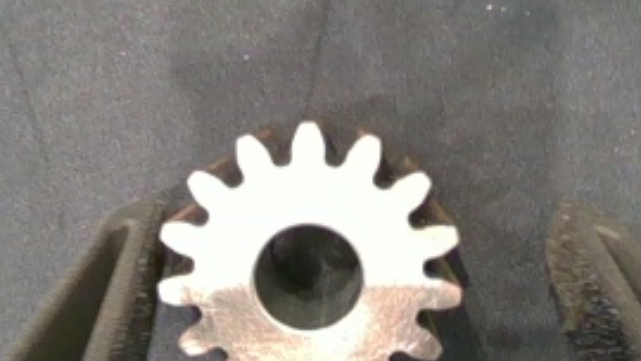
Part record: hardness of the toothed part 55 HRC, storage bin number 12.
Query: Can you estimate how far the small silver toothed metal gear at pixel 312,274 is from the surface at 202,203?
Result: roughly 0.025 metres
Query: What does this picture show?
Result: It shows a close-up wrist-camera view of a metal gear over a dark grey surface, with gripper fingers at the sides.
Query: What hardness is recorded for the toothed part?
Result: 55 HRC
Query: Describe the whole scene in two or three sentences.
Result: A shiny metal gear with rounded teeth and a round hole through its center is seen from above. Dark gripper fingers reach in from the left and right edges of the view. The background is a plain dark grey surface.
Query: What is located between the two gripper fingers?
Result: A toothed metal gear is between the two gripper fingers.
